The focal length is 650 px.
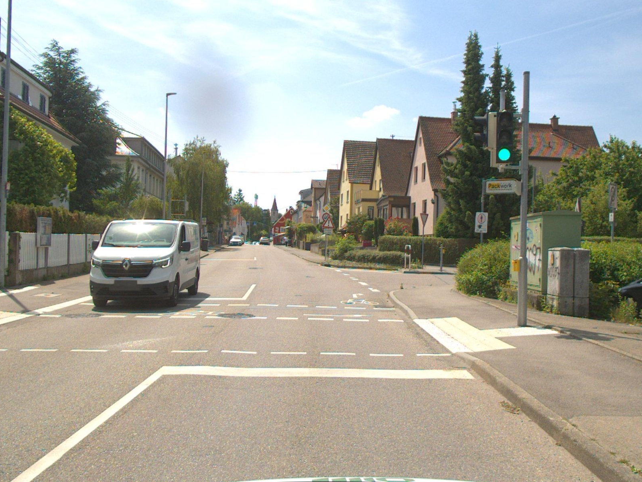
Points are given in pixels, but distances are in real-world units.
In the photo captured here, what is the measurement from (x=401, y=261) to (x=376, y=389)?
29.5 m

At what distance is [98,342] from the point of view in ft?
33.7

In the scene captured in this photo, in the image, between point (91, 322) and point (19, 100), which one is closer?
point (91, 322)

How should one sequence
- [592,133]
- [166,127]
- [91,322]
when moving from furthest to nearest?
1. [592,133]
2. [166,127]
3. [91,322]

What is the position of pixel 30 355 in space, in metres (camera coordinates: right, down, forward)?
(-4.06, 1.52, 9.10)

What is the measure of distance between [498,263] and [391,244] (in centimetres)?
2460

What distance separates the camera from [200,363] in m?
8.42

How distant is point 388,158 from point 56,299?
2112 inches

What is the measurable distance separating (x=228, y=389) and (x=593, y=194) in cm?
3588

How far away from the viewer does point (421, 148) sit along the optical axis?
169ft

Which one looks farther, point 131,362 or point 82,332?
point 82,332

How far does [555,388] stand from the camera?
258 inches

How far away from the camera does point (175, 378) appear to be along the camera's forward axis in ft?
24.8

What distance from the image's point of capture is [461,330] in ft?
37.9

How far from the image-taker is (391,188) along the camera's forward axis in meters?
65.2

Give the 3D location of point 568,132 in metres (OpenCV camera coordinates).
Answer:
(20.57, -8.57, 53.52)

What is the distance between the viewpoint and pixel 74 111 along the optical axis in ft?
152

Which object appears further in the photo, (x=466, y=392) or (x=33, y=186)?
(x=33, y=186)

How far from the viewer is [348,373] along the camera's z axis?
7.92 metres

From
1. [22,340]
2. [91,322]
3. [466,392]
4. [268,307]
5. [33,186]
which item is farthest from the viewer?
[33,186]

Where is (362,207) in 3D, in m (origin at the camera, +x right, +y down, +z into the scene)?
(4.32, -3.37, 67.84)

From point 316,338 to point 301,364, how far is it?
90.1 inches

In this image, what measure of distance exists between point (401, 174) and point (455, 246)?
30.0 m
